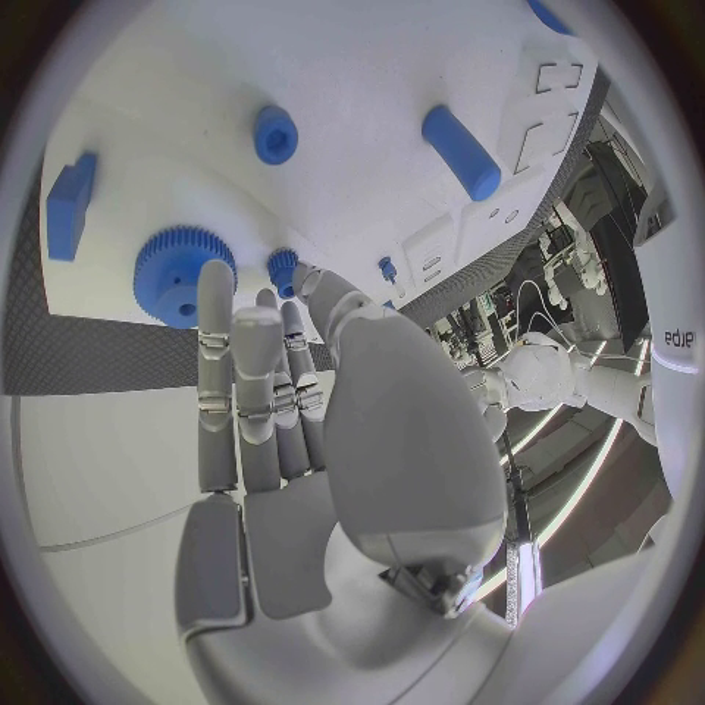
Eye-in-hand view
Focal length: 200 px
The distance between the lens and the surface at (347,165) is 0.085 metres.
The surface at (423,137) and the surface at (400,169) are 0.022 metres apart.
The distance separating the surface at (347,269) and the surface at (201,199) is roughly 0.128 metres.
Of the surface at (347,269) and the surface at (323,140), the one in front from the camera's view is the surface at (323,140).
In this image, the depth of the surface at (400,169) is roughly 0.095 metres.
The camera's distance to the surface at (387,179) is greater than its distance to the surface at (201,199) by 0.034 metres.
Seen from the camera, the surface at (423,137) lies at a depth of 0.076 metres.
